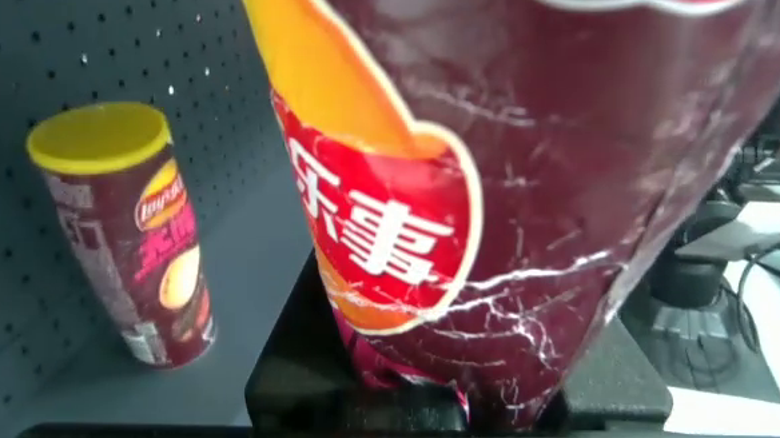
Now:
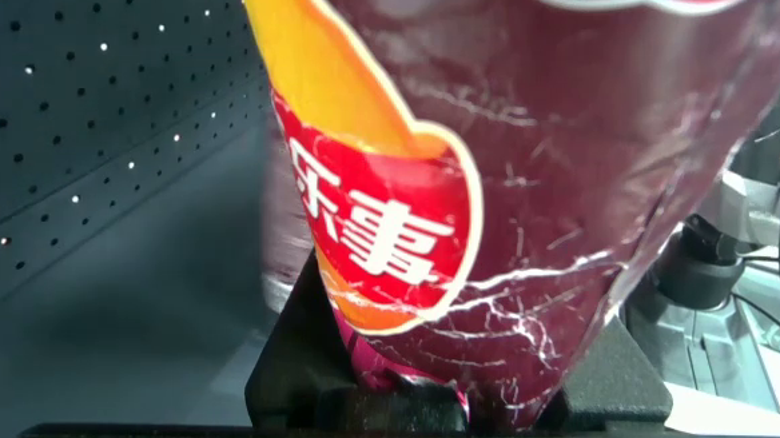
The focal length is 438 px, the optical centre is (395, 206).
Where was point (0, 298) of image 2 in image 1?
[27, 398]
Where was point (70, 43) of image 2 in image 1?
hidden
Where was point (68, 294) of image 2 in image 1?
[86, 385]
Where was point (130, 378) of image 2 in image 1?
out of view
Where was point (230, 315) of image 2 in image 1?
[232, 383]
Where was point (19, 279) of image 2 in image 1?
[41, 378]
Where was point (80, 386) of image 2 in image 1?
out of view
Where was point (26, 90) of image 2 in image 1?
[26, 218]
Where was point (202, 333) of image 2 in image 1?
[208, 403]
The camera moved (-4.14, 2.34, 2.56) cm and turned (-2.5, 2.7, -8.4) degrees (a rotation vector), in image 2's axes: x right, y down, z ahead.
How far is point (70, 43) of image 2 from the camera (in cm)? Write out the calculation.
In image 1: hidden, so can't triangulate
Depth ≈ 23.9 cm
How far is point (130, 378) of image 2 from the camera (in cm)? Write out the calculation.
In image 1: out of view, so can't triangulate
Depth ≈ 25.3 cm
